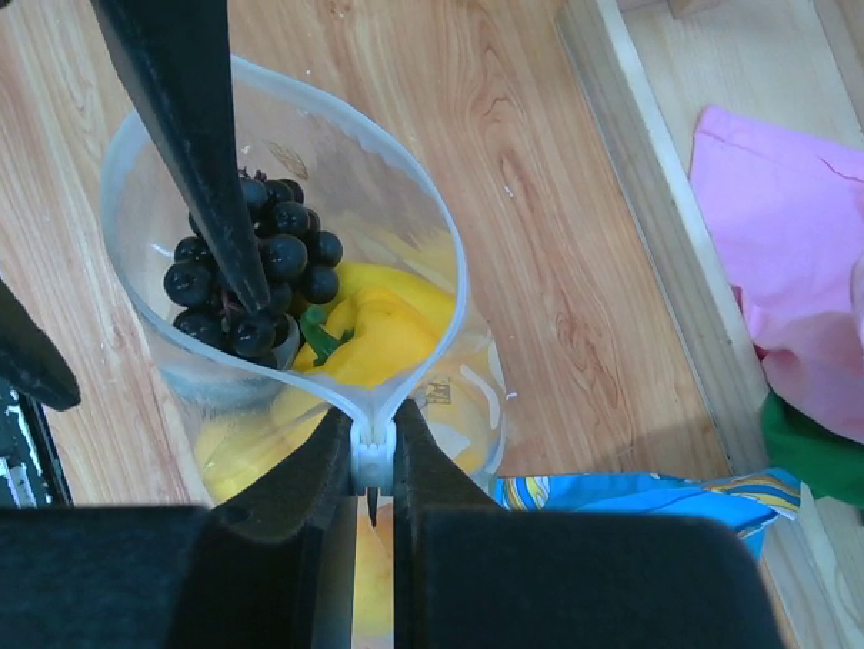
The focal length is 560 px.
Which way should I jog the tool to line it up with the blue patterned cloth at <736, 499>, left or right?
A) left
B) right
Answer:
B)
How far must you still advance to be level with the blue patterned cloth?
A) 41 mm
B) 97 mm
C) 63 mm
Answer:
C)
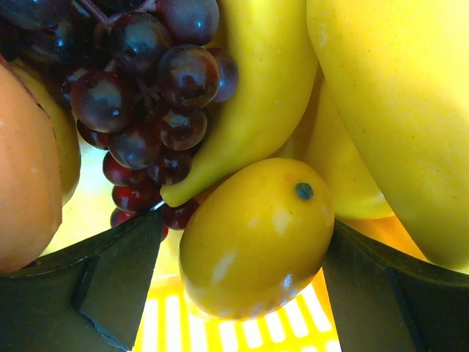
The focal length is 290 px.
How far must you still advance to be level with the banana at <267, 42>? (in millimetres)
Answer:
10 mm
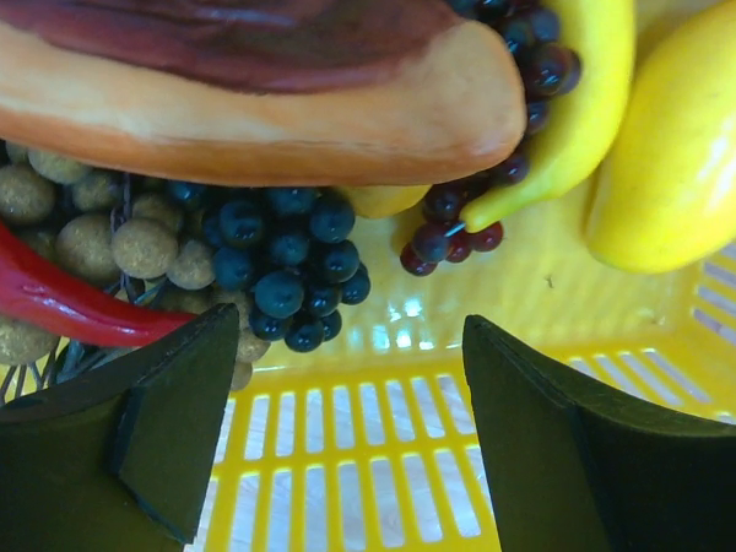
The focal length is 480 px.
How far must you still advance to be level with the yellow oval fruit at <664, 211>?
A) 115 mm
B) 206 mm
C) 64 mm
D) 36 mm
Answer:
C)
